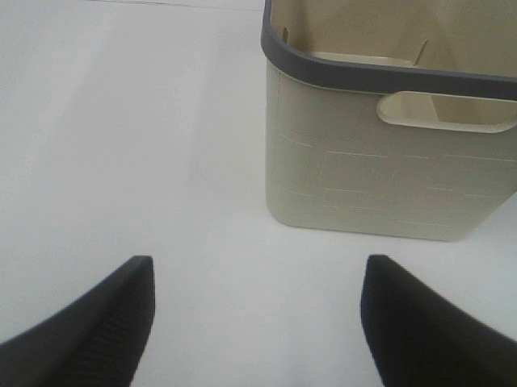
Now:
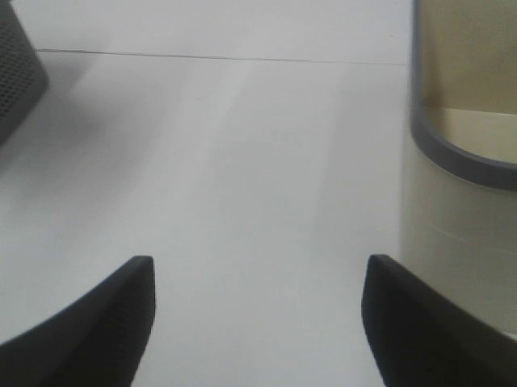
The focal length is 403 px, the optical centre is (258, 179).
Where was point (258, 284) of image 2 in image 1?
[136, 222]
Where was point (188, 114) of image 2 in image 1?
[50, 58]
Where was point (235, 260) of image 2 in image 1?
[111, 203]
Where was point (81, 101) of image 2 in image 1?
out of view
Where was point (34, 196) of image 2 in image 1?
out of view
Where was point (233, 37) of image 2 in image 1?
out of view
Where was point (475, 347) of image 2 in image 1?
on the gripper
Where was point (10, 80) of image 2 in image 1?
out of view
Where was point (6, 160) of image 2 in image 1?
out of view
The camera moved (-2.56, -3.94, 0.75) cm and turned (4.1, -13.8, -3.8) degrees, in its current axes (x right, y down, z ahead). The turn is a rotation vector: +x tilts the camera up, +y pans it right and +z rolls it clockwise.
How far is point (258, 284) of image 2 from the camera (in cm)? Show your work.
Same point in image 1: (136, 222)
Lens distortion: small
With the camera's turn undone = (136, 222) rotated by (-4.1, 13.8, 3.8) degrees = (233, 244)
Parallax in y = 244 - 284 = -40 px
Pixels from centre = 244 - 179 = 65 px
Depth = (focal length * move down - pixels from centre * move ahead) / parallax = (403 * (-3.94) - 65 * 0.75) / (-40) = (-1587.82 - 48.75) / (-40) = -1636.57 / (-40) = 40.9 cm
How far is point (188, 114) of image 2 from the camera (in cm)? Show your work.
Same point in image 1: (50, 58)
Lens distortion: small
With the camera's turn undone = (50, 58) rotated by (-4.1, 13.8, 3.8) degrees = (170, 89)
Parallax in y = 89 - 114 = -25 px
Pixels from centre = 89 - 179 = -90 px
Depth = (focal length * move down - pixels from centre * move ahead) / parallax = (403 * (-3.94) - (-90) * 0.75) / (-25) = (-1587.82 - (-67.5)) / (-25) = -1520.32 / (-25) = 60.8 cm
